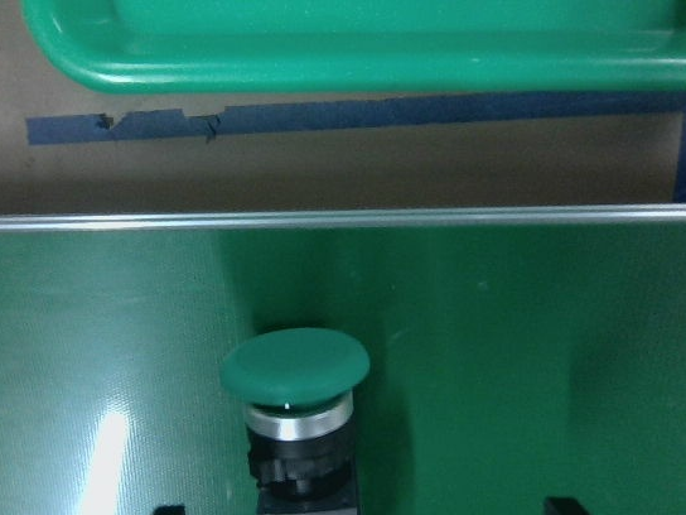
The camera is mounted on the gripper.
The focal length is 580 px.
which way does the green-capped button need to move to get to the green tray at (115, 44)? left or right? Left
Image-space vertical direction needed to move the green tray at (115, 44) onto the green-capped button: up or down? Down
